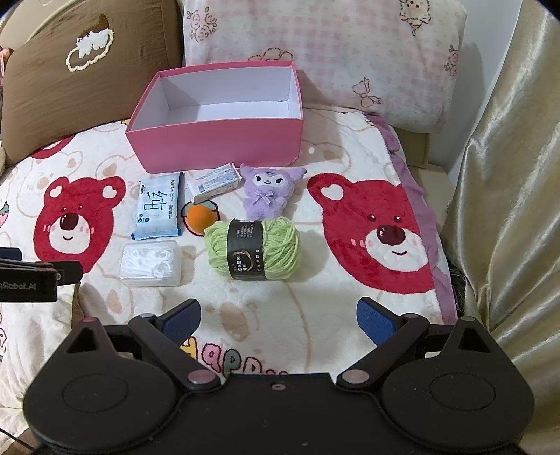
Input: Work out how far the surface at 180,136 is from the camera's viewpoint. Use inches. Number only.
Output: 14.2
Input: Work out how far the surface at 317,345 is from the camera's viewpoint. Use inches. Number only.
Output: 12.2
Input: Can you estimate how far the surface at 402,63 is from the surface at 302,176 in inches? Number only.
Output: 14.0
